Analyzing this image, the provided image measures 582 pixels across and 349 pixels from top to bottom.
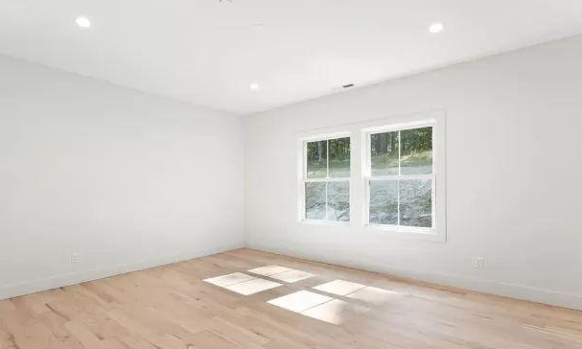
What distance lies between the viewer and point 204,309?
3074 millimetres

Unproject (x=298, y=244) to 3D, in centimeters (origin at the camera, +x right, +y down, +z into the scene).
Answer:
(11, 120, 548)

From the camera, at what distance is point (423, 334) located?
8.69 feet

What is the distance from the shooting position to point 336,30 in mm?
3099

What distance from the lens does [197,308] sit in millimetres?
3097

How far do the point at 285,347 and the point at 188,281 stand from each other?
2088 mm

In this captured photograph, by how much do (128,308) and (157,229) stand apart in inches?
74.4

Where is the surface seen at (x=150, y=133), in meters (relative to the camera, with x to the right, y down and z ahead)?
(-2.16, -0.62, 4.79)

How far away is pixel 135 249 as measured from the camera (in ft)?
14.8

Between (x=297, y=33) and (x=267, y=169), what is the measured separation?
314 cm

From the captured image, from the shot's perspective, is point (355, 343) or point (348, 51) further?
point (348, 51)

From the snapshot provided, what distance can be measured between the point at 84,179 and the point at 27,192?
25.5 inches

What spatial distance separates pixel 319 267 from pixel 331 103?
253cm

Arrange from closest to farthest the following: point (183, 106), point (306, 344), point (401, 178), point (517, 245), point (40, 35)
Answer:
point (306, 344)
point (40, 35)
point (517, 245)
point (401, 178)
point (183, 106)

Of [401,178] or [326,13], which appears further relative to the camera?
[401,178]

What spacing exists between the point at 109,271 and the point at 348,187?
11.9 ft

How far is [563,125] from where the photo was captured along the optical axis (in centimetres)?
344

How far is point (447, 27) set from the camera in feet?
10.3

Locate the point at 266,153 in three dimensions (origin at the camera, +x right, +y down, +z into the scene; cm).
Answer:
(-48, -37, 600)

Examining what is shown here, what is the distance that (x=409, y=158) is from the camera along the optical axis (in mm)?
4491

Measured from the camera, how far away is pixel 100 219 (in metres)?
4.13

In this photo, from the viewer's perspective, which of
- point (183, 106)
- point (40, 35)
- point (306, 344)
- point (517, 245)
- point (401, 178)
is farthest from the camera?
point (183, 106)

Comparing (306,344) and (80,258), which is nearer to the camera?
(306,344)
